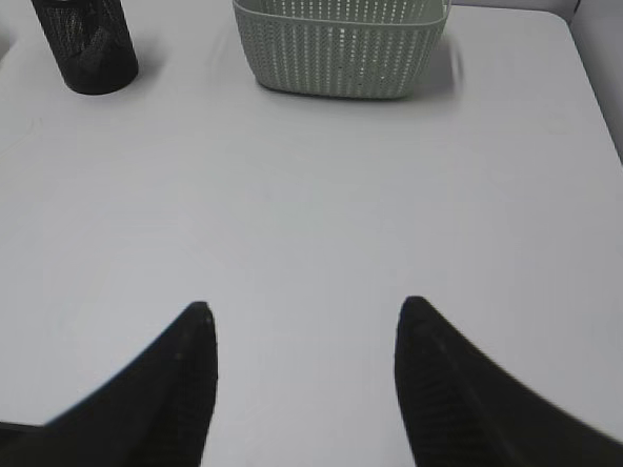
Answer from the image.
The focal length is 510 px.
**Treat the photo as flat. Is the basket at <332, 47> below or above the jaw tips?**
The basket at <332, 47> appears above the jaw tips in the photo.

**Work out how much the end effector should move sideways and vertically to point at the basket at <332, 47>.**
It needs 29mm right and 31mm up.

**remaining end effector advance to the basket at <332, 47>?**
I'd say 412mm.

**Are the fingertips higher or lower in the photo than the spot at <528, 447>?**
In the photo, the fingertips appear higher than the spot at <528, 447>.

